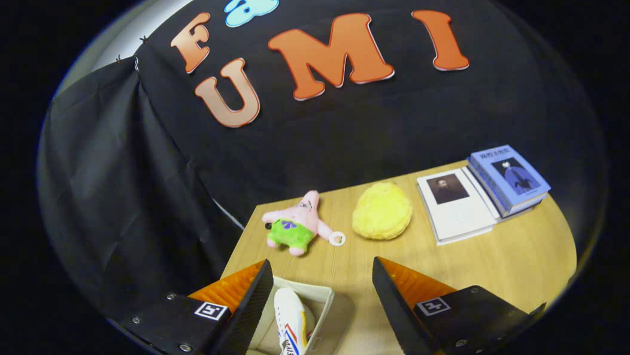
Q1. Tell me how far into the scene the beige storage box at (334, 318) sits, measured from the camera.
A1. 32.6 centimeters

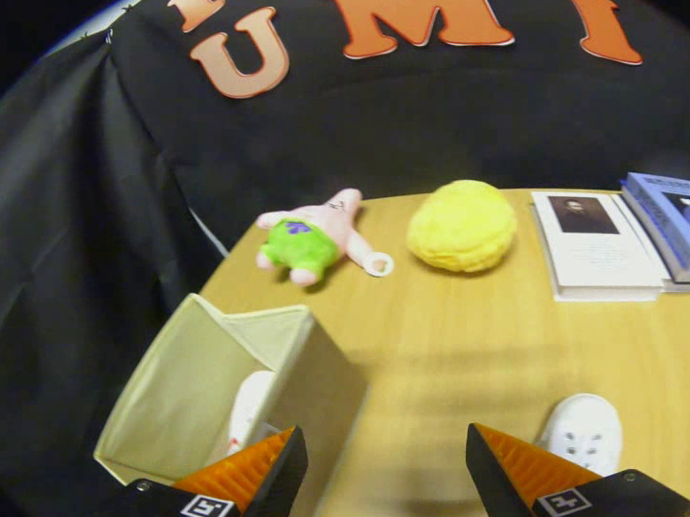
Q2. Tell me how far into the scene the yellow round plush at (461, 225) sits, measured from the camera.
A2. 39.0 centimeters

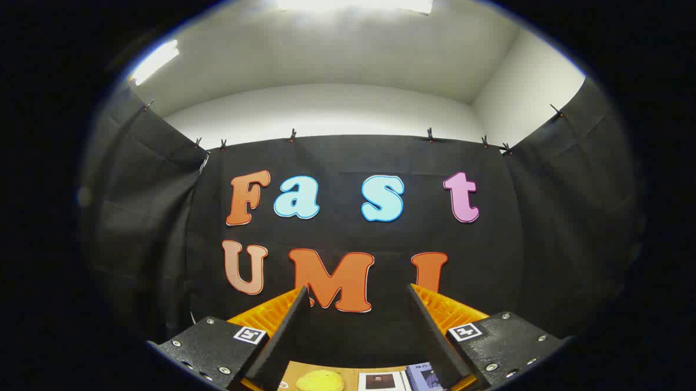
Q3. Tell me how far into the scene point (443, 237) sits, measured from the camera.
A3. 75.8 centimeters

